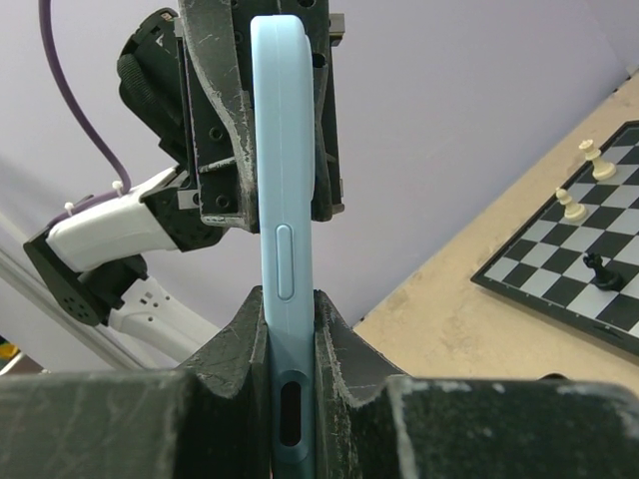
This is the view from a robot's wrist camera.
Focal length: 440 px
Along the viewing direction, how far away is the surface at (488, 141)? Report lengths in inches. Roughly 31.4in
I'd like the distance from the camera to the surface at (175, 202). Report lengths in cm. Roughly 32.4cm
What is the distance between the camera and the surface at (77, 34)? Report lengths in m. Roughly 0.680m
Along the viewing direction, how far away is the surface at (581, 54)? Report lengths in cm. Roughly 78.6cm
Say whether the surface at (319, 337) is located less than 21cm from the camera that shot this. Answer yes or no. Yes
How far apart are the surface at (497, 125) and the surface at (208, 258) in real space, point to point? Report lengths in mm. Roughly 574mm
